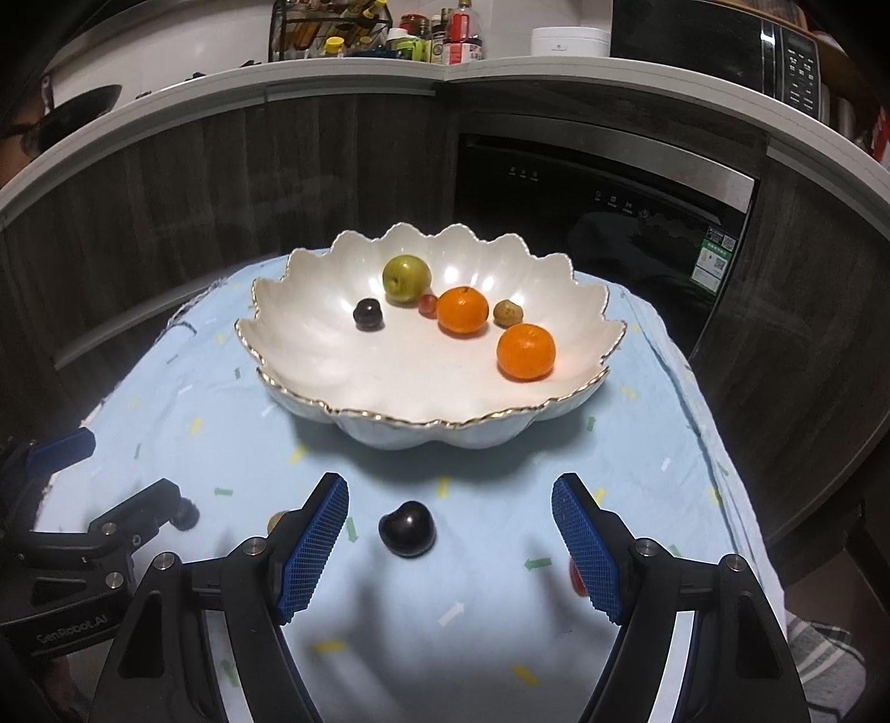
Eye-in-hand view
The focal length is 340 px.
> In a top-to-bottom list of what's in the photo, would the green fruit at (406, 275) be placed after the dark fruit at (406, 530)?
no
> If this scene were split into depth-ordered layers for compositing, would the layer for the green fruit at (406, 275) sit below the layer for the dark fruit at (406, 530)?
yes
